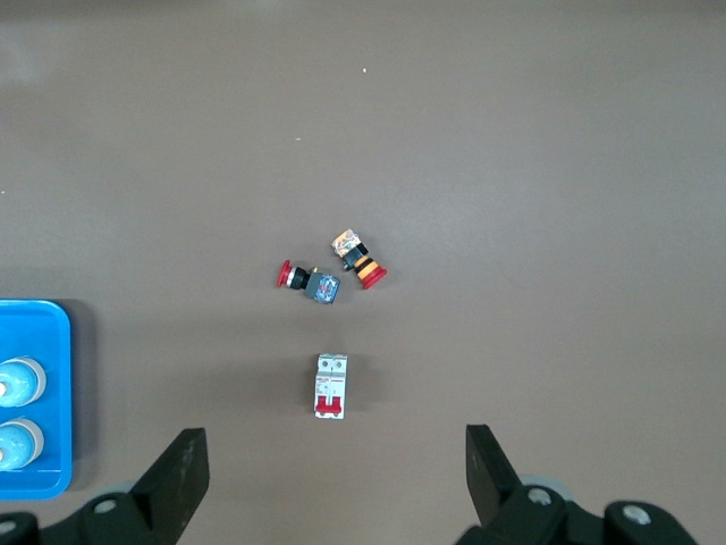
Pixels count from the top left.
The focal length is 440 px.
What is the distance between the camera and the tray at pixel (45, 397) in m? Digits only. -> 0.592
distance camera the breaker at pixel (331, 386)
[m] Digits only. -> 0.535
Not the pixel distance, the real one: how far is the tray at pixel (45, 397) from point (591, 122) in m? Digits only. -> 0.829
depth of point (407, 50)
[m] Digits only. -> 0.582
